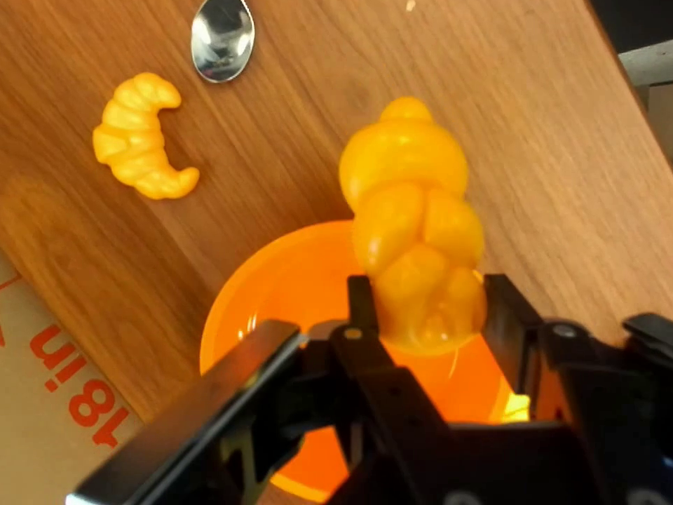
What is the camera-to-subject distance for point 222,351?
11.01 inches

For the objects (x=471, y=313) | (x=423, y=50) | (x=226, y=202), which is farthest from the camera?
(x=226, y=202)

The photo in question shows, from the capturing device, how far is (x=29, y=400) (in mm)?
303

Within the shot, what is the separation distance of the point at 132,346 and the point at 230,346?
0.245 ft

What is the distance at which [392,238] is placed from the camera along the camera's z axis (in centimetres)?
15.1

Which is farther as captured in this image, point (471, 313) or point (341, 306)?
point (341, 306)

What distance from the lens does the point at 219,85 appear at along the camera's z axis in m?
0.278

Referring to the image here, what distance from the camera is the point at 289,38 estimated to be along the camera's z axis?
271 mm

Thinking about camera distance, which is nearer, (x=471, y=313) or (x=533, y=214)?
(x=471, y=313)

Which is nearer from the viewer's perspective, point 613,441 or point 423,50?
point 613,441

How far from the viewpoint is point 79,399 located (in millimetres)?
327

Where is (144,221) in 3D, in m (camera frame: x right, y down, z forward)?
(-0.110, -0.018, 0.298)

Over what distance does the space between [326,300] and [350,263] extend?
29mm

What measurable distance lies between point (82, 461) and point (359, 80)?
278 millimetres

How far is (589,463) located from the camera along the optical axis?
7.8cm

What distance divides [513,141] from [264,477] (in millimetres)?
227

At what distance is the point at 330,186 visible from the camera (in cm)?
28.7

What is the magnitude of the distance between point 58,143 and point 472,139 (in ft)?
0.752

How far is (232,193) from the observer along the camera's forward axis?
0.955 feet

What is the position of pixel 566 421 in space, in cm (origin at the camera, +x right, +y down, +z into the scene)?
(4.2, 3.1, 9.4)

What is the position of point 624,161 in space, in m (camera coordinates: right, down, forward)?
(0.156, -0.049, 0.276)

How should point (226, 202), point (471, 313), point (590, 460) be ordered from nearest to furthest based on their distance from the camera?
1. point (590, 460)
2. point (471, 313)
3. point (226, 202)

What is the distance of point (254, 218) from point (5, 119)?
14.7cm
